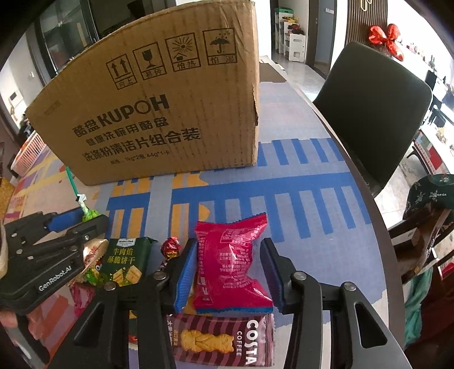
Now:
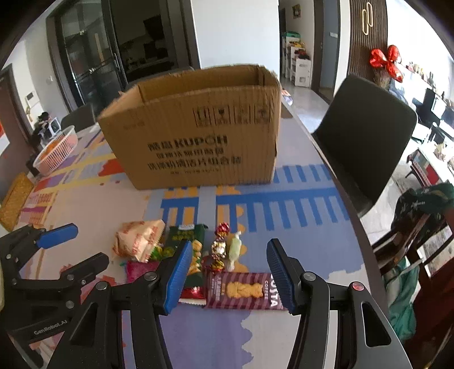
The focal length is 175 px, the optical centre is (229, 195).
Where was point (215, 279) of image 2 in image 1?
[165, 323]
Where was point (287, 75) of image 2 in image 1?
[281, 51]
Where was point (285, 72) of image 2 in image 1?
[278, 47]
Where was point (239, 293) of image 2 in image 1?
[199, 346]
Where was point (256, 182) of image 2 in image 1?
[231, 166]
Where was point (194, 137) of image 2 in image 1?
[120, 107]
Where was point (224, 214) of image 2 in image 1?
[180, 219]
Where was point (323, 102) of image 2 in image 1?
[319, 77]
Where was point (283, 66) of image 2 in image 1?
[276, 42]
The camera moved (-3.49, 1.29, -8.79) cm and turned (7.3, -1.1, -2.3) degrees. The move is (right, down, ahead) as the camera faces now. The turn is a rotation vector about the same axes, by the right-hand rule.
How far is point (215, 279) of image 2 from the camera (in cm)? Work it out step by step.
Match in image 1: (165, 323)
Lens distortion: too large to triangulate
Depth ≈ 17.2 cm
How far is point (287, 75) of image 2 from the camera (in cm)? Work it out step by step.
Match in image 1: (281, 51)
Lens distortion: too large to triangulate
Depth ≈ 301.8 cm
